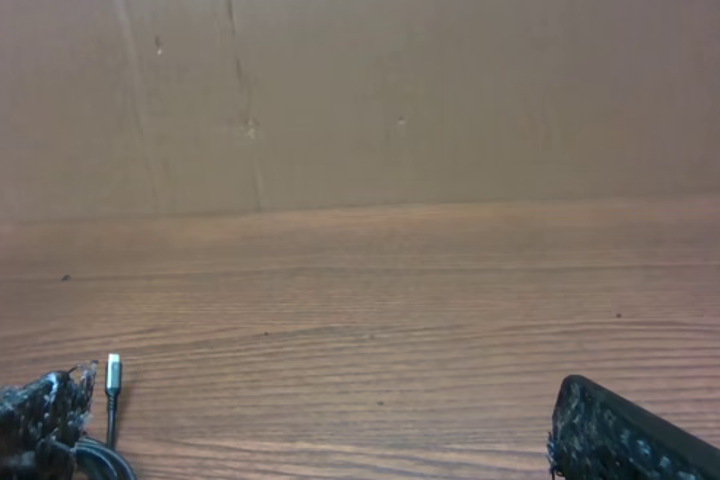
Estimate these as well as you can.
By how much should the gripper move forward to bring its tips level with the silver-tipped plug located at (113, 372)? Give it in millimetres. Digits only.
204

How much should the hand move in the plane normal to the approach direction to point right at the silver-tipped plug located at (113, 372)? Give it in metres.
left 0.162, down 0.179

